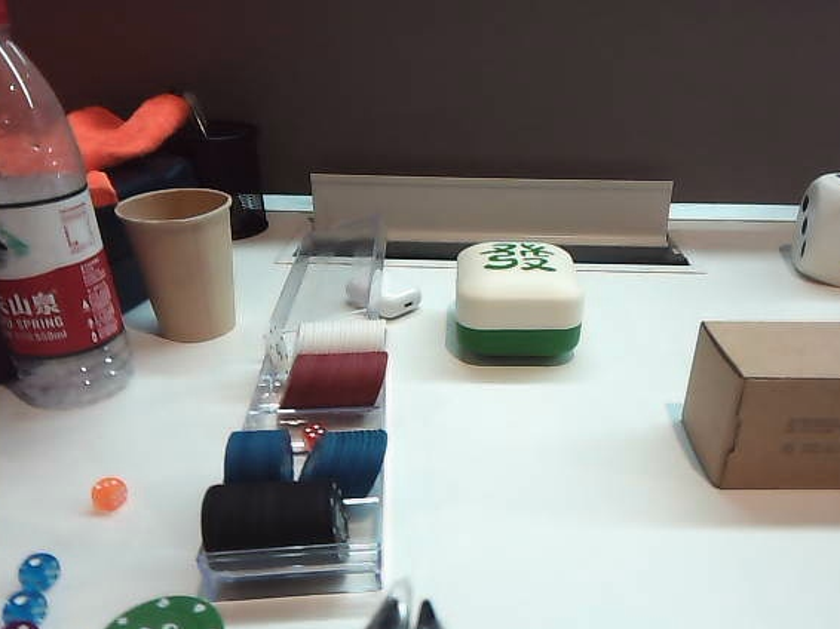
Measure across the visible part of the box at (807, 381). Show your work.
Physical span: about 8.9 cm
Endpoints: (807, 322), (807, 488)
Span in pixels = 488 - 322 = 166 px
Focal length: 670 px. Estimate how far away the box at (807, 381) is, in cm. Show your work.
Distance = focal length * physical span / span in pixels = 670 * 8.9 / 166 = 35.9 cm
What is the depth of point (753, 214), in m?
0.729
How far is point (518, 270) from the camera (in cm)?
44.9
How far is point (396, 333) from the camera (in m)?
0.501
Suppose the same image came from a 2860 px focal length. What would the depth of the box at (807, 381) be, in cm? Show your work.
Distance = focal length * physical span / span in pixels = 2860 * 8.9 / 166 = 153.3 cm
